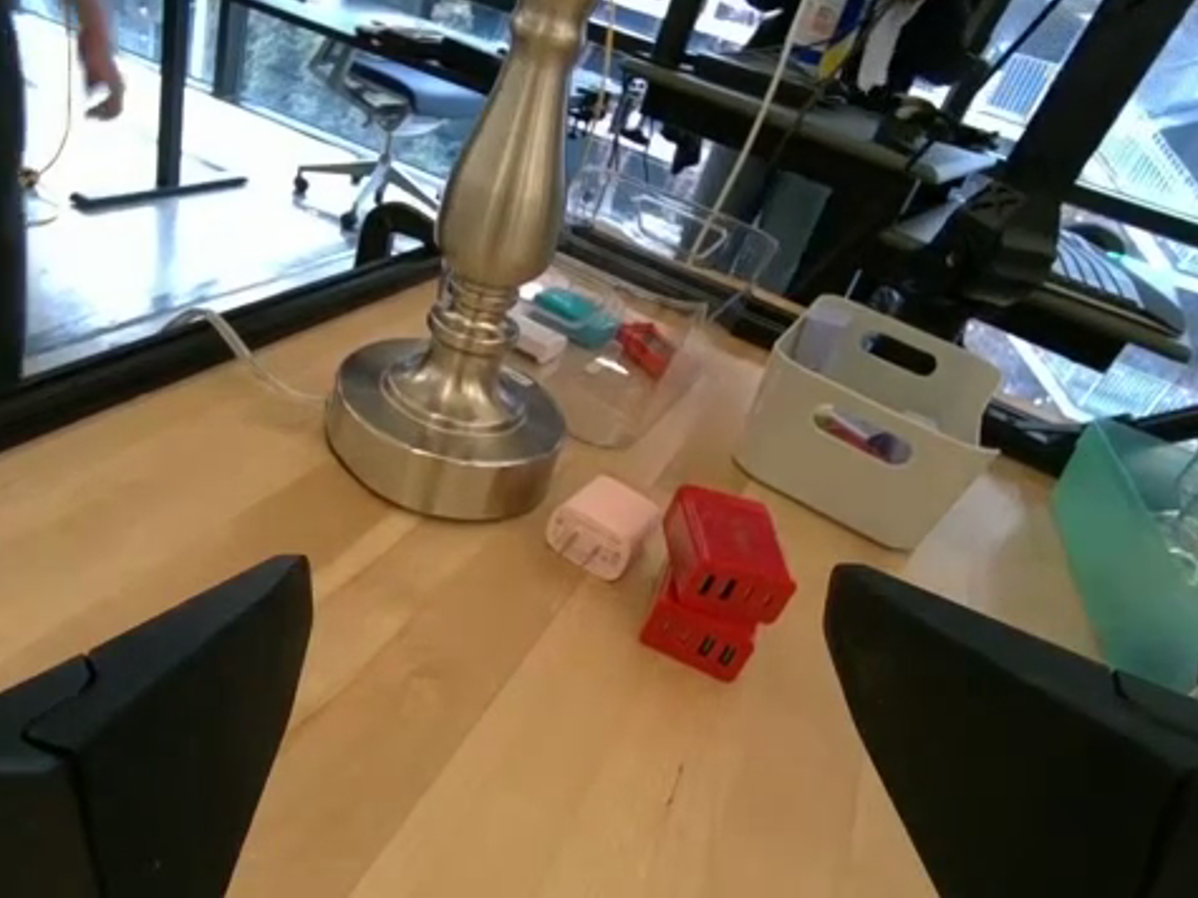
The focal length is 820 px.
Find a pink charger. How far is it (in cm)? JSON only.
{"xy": [601, 523], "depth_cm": 39.4}
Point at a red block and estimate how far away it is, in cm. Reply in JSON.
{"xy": [737, 583], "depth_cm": 34.3}
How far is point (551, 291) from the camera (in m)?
0.677
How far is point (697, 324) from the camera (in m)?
0.726
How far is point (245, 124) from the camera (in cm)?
359.9
